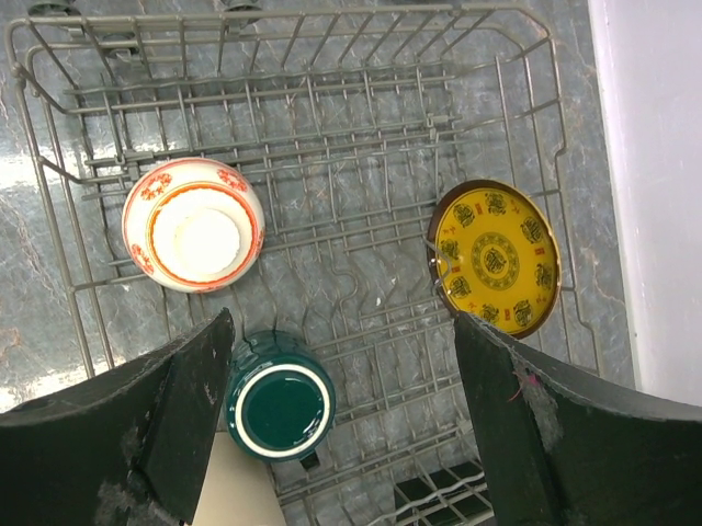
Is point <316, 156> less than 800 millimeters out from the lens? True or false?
true
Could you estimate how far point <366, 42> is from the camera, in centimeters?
43.7 centimeters
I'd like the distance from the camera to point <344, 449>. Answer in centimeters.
43.0 centimeters
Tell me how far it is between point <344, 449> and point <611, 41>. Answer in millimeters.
595 millimeters
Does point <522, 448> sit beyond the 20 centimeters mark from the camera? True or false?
false
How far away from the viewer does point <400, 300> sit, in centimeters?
45.0 centimeters
